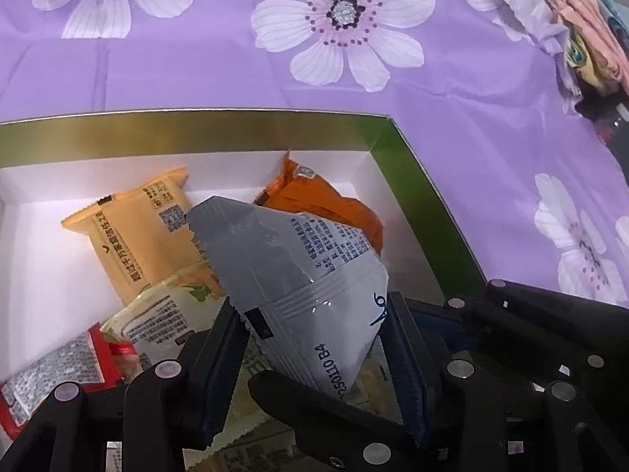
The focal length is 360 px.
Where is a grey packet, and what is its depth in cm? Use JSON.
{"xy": [297, 269], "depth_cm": 9.5}
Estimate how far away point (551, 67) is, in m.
0.502
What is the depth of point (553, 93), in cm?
54.0
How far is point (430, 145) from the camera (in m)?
0.349
